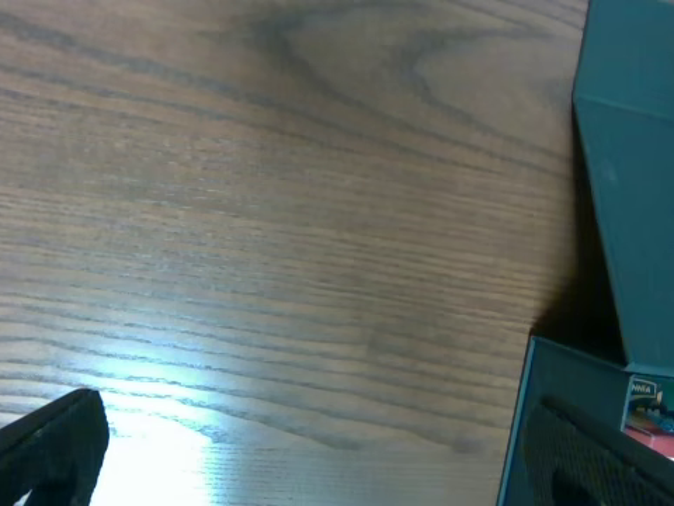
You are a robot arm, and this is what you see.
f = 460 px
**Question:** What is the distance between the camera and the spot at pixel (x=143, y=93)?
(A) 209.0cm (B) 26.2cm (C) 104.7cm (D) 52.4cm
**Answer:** (B)

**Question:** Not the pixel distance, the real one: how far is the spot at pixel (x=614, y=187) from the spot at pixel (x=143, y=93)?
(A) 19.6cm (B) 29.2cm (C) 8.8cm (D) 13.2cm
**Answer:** (B)

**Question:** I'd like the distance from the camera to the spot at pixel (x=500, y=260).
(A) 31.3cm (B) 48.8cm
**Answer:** (A)

